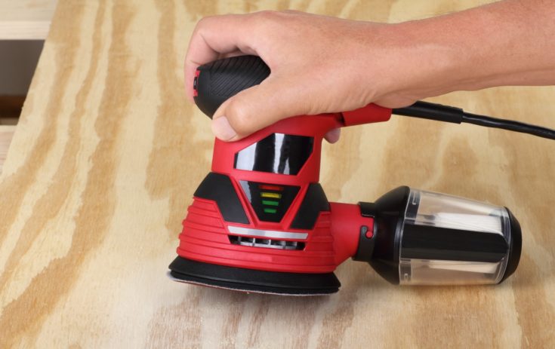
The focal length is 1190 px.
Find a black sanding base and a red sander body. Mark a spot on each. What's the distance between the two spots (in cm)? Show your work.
Black sanding base: at (252, 279), depth ≈ 85.3 cm
Red sander body: at (320, 234), depth ≈ 87.6 cm
Difference across the image ≈ 5.9 cm
Depth difference = 87.6 - 85.3 = 2.3 cm
Total distance = √(difference across the image² + depth difference²) = √(5.9² + 2.3²) = 6.3 cm
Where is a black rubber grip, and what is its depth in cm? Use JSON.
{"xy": [226, 80], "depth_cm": 85.7}
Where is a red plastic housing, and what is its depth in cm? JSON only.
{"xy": [316, 240], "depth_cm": 87.4}
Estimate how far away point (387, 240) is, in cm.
89.2
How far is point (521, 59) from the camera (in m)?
0.857
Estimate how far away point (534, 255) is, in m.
0.972
